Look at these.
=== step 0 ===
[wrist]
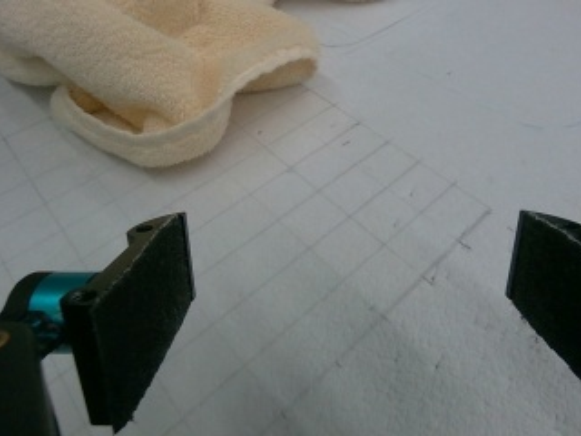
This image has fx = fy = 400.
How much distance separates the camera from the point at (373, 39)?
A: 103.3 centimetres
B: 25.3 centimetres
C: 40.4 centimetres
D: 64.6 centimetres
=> B
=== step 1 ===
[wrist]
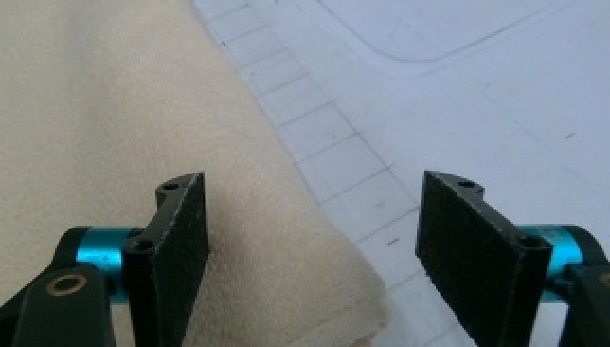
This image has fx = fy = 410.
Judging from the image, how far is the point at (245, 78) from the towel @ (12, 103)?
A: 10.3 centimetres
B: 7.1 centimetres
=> A
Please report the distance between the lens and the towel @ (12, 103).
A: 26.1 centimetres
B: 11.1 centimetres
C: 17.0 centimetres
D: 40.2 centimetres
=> C
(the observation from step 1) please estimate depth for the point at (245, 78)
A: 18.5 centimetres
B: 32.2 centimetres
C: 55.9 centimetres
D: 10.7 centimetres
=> A
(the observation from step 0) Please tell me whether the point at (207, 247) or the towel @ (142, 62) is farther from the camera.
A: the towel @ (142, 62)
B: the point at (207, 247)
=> A
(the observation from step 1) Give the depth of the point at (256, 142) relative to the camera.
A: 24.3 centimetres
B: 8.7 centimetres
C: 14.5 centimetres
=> C
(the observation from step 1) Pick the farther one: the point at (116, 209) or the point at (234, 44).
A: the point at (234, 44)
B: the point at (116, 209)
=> A
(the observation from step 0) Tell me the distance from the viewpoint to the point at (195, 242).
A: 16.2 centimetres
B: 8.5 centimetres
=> A
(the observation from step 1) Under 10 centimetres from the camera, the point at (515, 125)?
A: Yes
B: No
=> B
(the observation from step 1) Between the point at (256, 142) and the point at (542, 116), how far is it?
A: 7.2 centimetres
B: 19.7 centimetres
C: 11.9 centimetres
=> C
